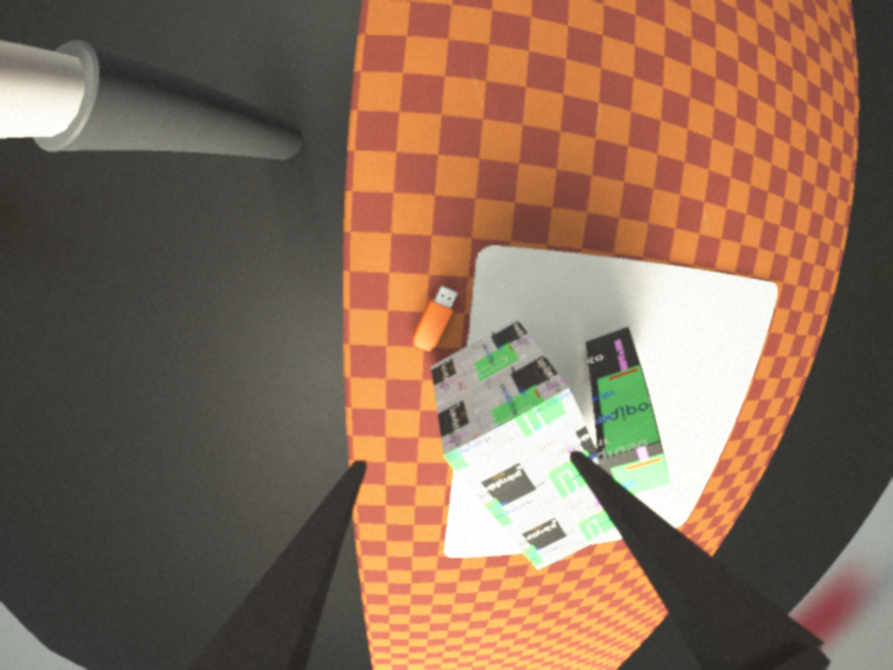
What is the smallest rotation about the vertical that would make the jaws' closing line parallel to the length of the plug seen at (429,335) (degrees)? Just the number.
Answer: 63
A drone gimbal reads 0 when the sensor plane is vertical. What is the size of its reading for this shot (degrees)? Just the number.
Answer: 67
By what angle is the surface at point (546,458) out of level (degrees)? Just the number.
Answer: 0
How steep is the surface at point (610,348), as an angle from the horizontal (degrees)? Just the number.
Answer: 90
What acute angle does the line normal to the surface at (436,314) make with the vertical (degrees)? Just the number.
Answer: 1
